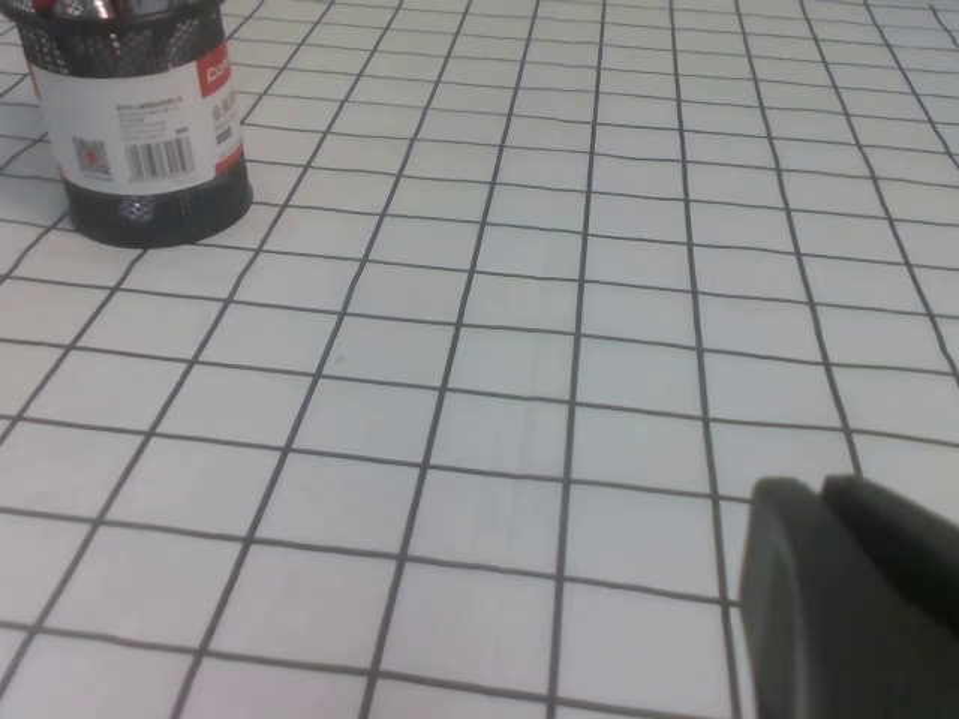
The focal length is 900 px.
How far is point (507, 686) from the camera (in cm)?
24.6
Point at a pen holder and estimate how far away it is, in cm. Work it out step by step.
Position in the image: (135, 89)
Edge pixels: (47, 129), (234, 97)
Span in the image = √((234 − 47)² + (129 − 97)²) = 190 px
True span ≈ 7.8 cm
Depth = focal length × true span / span in the image = 900 × 7.8 / 190 = 36.9 cm
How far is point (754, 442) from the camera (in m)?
0.320
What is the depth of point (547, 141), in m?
0.493
